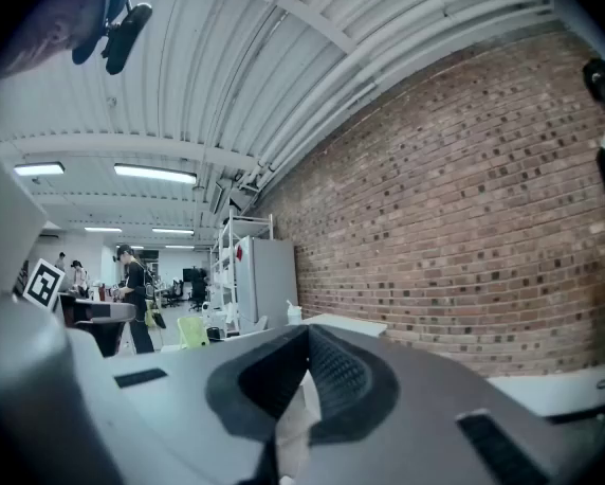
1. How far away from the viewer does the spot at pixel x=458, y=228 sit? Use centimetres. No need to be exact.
68 centimetres.
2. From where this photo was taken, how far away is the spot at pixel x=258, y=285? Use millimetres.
About 1510 millimetres.
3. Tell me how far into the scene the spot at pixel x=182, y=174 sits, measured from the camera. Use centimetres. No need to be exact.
181 centimetres, roughly.
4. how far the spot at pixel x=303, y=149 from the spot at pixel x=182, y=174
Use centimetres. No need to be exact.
166 centimetres or so.
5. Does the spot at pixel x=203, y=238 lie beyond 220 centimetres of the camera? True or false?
true
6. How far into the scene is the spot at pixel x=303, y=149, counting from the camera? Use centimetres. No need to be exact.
Around 182 centimetres.
